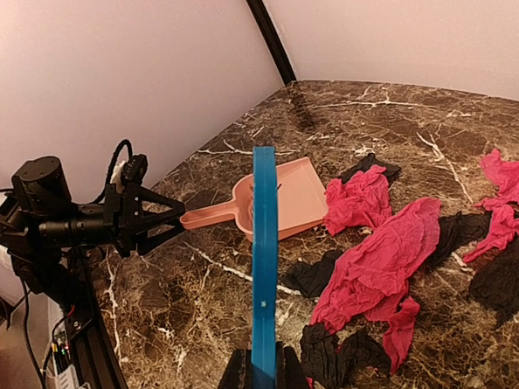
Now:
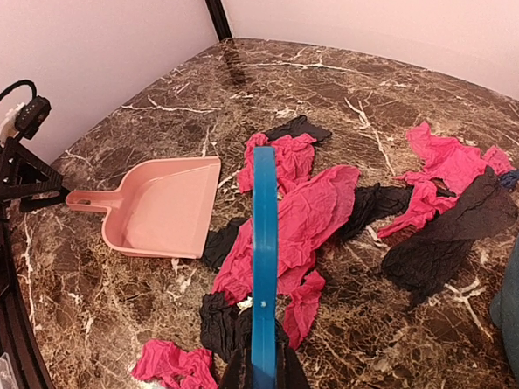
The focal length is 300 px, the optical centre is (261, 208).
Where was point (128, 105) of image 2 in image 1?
[204, 149]
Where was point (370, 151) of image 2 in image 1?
[448, 182]
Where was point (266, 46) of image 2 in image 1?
[333, 87]
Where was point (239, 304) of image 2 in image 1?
[339, 333]
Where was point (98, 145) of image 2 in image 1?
[179, 188]
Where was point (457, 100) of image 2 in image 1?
out of view
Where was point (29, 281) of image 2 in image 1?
[114, 316]
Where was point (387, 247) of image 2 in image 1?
[473, 271]
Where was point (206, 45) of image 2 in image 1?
[273, 89]
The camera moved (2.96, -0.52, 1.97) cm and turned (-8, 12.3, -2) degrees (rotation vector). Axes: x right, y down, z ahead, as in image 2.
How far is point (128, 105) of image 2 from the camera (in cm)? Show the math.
In image 1: (204, 149)
Lens distortion: too large to triangulate
Depth ≈ 59.6 cm
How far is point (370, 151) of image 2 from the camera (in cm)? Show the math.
In image 1: (448, 182)
Lens distortion: too large to triangulate
Depth ≈ 33.5 cm
